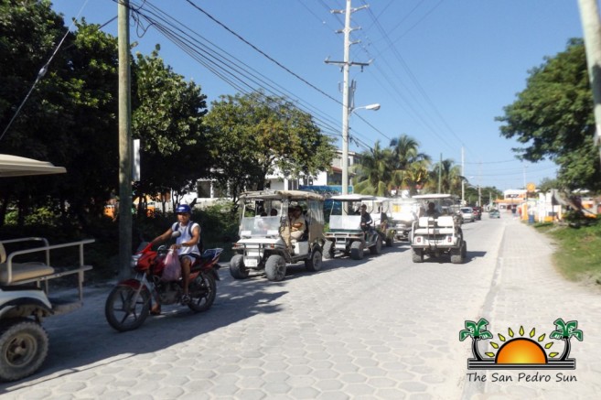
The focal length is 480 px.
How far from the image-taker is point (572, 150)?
16.9 metres

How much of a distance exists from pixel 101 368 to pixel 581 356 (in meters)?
5.25

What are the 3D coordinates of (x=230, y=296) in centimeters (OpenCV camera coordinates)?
(-137, 187, 929)

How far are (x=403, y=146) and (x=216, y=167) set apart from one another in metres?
25.5

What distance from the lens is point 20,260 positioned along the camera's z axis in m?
11.2

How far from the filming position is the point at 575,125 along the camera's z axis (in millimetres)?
15930

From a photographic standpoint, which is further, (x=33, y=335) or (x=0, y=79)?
(x=0, y=79)

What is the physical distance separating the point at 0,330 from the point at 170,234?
2.84 m

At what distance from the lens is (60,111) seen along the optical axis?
1054 centimetres

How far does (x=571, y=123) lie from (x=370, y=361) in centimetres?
1368

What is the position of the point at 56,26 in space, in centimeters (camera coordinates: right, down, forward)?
(-611, -435, 1191)

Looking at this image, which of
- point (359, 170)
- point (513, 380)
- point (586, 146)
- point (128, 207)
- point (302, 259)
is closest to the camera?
point (513, 380)

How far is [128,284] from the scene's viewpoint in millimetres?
6551

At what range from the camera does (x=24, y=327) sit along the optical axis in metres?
4.85

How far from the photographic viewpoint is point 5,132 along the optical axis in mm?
9383

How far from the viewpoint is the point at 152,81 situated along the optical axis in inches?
679

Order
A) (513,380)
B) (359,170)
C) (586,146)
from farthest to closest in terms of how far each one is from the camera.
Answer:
(359,170) > (586,146) > (513,380)

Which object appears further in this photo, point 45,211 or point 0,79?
point 45,211

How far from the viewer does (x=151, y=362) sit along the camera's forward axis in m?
5.31

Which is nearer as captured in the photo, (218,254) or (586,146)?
(218,254)

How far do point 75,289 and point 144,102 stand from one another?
865 cm

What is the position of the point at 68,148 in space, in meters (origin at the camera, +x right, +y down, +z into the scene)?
(-5.57, -1.23, 11.41)

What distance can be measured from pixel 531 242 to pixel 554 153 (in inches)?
211
